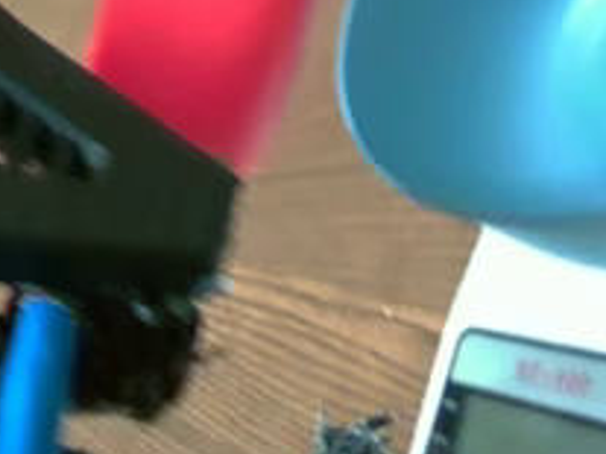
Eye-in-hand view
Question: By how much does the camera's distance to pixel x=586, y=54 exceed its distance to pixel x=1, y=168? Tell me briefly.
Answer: Along the optical axis, pixel x=586, y=54 is offset behind pixel x=1, y=168 by 21.6 cm.

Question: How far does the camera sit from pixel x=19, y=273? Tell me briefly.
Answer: Relative to the camera, pixel x=19, y=273 sits at a depth of 9.0 cm.

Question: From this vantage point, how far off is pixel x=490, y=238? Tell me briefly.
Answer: Measured from the camera, pixel x=490, y=238 is 31.6 cm away.

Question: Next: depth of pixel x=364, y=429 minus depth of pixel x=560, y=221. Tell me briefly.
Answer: Pixel x=364, y=429 sits deeper in the scene than pixel x=560, y=221, by 13.9 cm.

